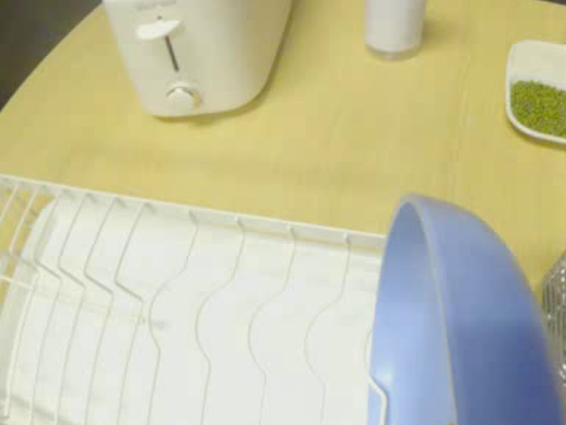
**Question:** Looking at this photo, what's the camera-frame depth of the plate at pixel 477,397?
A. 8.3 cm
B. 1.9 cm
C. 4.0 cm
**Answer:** A.

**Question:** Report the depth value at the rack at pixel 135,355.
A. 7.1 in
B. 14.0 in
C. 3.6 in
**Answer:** B.

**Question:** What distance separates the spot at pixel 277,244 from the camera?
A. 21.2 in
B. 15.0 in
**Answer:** B.

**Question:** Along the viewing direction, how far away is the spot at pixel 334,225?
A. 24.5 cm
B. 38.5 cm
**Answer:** B.

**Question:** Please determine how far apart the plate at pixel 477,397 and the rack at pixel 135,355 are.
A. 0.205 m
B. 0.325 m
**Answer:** B.

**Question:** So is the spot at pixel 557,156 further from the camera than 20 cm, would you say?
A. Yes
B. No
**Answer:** A.

